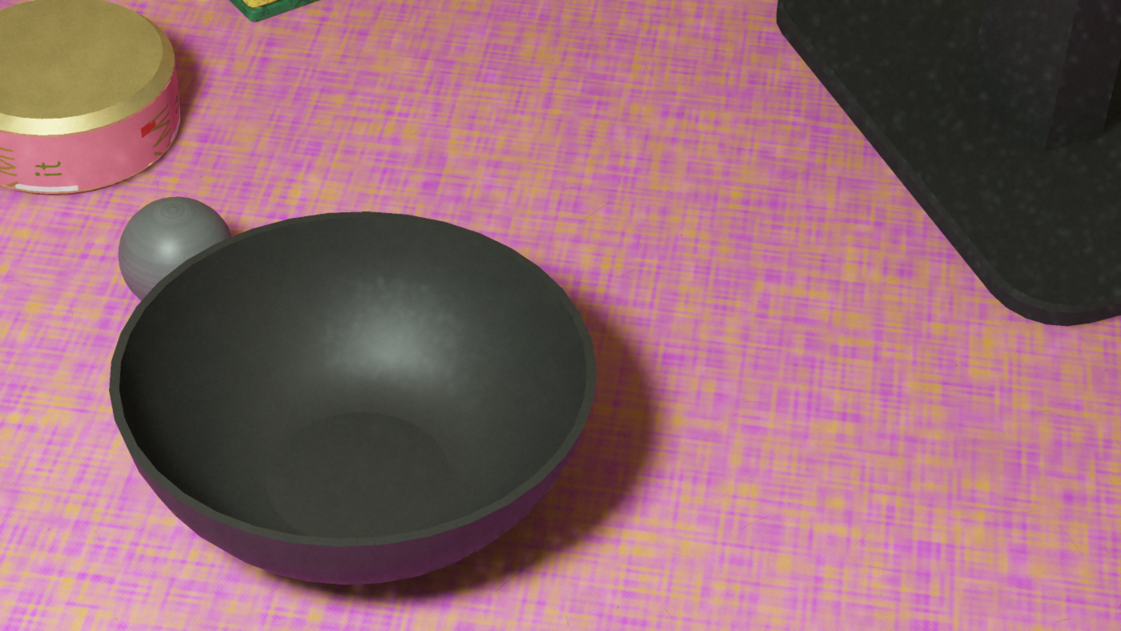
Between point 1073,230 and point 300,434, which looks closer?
point 300,434

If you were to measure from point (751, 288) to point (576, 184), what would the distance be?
0.084 m

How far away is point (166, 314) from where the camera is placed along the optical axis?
714 mm

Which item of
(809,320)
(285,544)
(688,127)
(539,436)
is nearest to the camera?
(285,544)

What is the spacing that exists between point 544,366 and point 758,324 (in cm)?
9.9

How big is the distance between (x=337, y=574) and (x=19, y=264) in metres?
0.216

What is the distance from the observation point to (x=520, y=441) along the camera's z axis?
718mm

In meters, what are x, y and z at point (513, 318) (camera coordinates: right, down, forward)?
(-0.015, 0.001, 0.734)

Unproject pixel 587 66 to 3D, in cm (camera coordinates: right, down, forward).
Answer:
(1.1, -9.9, 89.7)

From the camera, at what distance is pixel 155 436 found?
69.7 cm

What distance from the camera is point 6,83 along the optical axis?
32.19 inches

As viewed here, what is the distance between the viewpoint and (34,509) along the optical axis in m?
0.711

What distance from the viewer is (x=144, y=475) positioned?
2.161 ft

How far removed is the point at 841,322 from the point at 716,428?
71 millimetres

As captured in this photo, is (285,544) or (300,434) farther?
(300,434)

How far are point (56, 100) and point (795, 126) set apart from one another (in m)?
0.279

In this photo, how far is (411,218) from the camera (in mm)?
741

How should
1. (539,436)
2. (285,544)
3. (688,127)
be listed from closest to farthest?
1. (285,544)
2. (539,436)
3. (688,127)

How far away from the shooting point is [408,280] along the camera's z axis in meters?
0.748

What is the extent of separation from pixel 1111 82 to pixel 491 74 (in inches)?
9.39

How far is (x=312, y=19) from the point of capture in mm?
915

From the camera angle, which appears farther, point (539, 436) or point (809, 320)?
point (809, 320)

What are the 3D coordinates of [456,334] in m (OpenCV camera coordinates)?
(-0.034, 0.006, 0.746)
